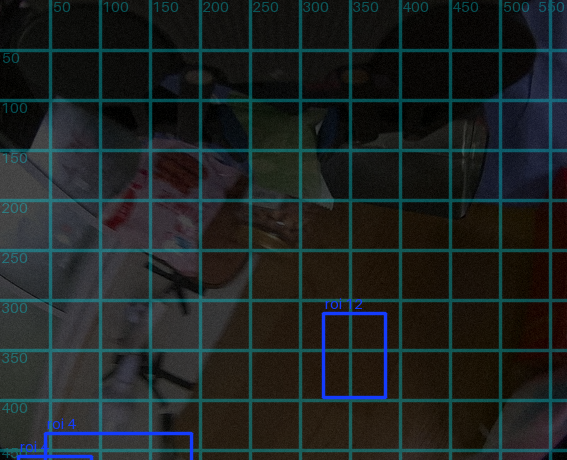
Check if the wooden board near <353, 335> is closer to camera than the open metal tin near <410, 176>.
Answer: no
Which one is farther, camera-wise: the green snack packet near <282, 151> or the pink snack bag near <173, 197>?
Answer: the pink snack bag
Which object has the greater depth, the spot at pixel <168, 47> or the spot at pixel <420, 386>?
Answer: the spot at pixel <420, 386>
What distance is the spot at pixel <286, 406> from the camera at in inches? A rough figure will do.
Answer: 11 inches
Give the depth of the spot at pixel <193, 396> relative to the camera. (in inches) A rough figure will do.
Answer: 13 inches
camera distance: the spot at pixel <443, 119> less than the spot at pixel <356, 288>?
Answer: yes
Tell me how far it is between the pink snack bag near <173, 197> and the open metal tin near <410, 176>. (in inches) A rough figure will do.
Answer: 15 inches
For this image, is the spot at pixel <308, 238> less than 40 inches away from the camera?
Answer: yes
